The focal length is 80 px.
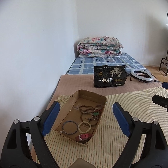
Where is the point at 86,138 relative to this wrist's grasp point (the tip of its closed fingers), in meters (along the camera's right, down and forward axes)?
(0.005, 0.158, 0.101)

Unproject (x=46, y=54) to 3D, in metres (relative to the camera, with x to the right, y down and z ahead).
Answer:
(-0.244, -0.187, 0.444)

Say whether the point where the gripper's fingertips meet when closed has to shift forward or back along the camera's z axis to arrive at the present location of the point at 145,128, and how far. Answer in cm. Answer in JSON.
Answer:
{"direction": "back", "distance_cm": 7.8}

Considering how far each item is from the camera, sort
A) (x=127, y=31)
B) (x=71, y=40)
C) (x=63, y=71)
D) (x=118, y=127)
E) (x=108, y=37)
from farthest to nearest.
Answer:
1. (x=127, y=31)
2. (x=108, y=37)
3. (x=71, y=40)
4. (x=63, y=71)
5. (x=118, y=127)

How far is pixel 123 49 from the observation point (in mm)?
1500

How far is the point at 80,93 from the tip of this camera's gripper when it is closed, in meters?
0.325

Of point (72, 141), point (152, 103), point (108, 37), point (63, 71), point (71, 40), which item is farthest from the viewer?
point (108, 37)

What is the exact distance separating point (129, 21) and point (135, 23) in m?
0.151

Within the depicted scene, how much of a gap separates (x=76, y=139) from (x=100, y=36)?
67.11 inches

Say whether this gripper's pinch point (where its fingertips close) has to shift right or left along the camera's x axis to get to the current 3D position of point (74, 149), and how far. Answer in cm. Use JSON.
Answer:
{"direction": "left", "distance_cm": 4.1}

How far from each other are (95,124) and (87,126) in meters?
0.038

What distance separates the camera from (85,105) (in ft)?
1.387

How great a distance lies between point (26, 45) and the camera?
0.261m

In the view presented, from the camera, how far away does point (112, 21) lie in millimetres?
1178

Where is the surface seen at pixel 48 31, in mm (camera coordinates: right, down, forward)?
(-246, -353, 418)

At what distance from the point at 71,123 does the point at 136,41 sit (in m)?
1.962

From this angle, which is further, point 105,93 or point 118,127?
point 105,93

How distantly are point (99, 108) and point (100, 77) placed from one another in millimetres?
220

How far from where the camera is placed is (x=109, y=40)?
1032 millimetres

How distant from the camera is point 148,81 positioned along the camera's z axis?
52.7cm

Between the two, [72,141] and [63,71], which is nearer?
[72,141]

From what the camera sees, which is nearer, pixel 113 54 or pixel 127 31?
pixel 113 54

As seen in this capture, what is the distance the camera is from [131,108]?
1.222 feet

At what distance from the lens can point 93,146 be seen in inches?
9.63

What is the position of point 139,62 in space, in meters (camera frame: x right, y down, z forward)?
(1.422, -0.524, 1.614)

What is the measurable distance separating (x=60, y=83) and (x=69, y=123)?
0.364 metres

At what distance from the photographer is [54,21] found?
467mm
